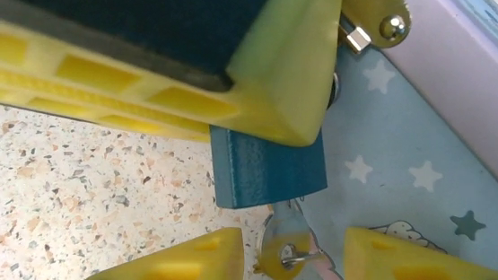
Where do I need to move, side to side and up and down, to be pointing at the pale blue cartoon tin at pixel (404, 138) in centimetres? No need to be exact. 3 cm to the right, 3 cm up.
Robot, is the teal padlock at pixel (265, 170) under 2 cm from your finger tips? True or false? False.
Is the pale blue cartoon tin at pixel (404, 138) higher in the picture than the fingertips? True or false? True.
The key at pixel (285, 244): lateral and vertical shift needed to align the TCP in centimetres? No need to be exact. 0 cm to the left, 1 cm up.
